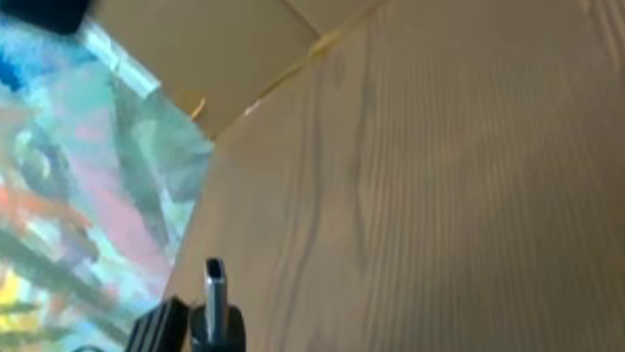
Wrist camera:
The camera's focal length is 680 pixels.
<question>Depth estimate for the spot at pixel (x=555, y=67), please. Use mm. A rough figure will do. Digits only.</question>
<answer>468</answer>
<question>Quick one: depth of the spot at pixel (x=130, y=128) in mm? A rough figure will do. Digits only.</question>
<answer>949</answer>
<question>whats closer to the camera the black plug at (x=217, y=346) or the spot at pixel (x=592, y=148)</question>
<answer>black plug at (x=217, y=346)</answer>
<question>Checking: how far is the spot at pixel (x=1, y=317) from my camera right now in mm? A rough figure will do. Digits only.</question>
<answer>1230</answer>
